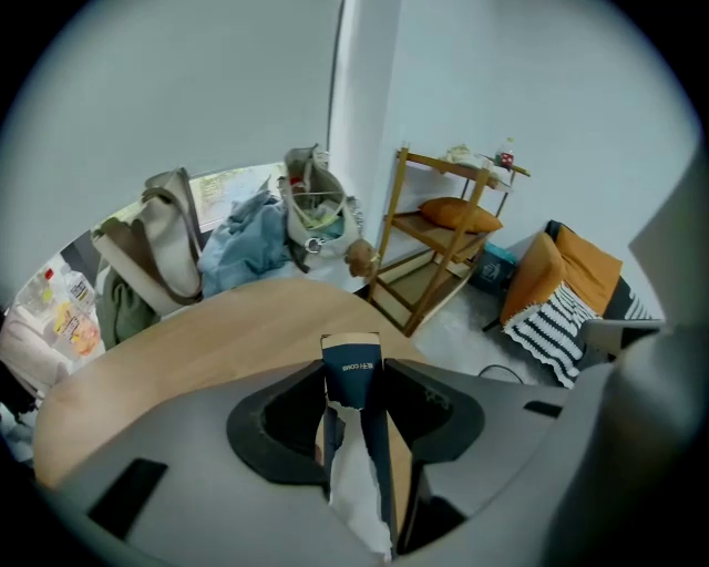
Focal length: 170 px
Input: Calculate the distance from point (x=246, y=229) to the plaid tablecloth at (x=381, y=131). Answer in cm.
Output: This image doesn't seem to have a plaid tablecloth in it.
Input: Determine whether point (x=273, y=305) is located at a distance greater than 52 centimetres from the camera. (Y/N)
Output: N
Input: Camera-wise, point (x=425, y=186) or point (x=349, y=320), which is closer?
Output: point (x=349, y=320)
Input: Where in the image can you see an upright dark blue carton?
Output: (x=352, y=372)
